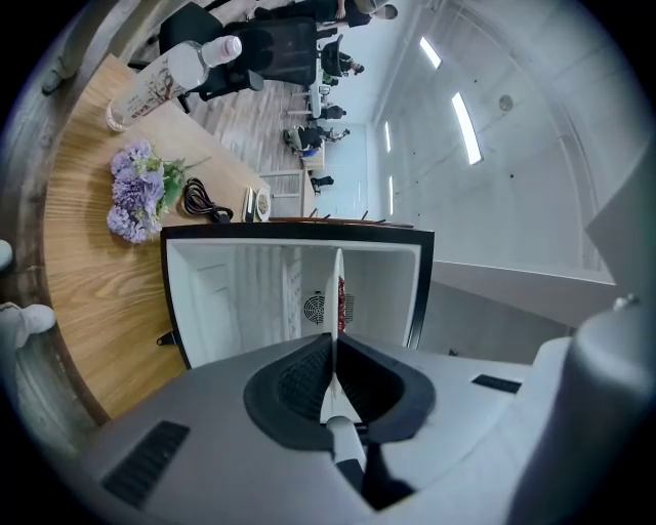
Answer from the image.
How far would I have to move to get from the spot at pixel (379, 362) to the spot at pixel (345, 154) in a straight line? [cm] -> approx 559.9 centimeters
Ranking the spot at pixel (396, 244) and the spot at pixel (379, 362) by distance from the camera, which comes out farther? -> the spot at pixel (396, 244)
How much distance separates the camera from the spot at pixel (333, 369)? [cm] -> I'd say 9.9 centimeters.
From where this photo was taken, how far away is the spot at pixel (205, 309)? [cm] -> That's 28.8 centimeters.
